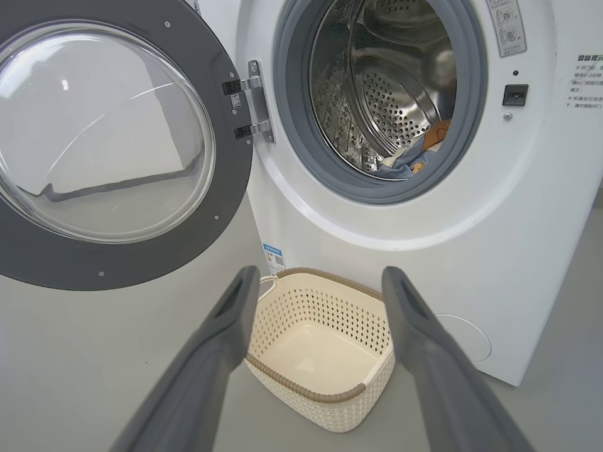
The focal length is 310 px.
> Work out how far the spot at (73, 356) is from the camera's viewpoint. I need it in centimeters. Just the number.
70.9
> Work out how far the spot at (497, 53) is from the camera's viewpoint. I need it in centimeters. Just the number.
29.5
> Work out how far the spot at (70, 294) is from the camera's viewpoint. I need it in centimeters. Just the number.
93.9
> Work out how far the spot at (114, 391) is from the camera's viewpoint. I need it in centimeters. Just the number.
60.5
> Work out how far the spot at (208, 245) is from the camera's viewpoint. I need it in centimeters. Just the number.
55.0
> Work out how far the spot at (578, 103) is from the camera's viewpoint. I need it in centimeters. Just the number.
26.2
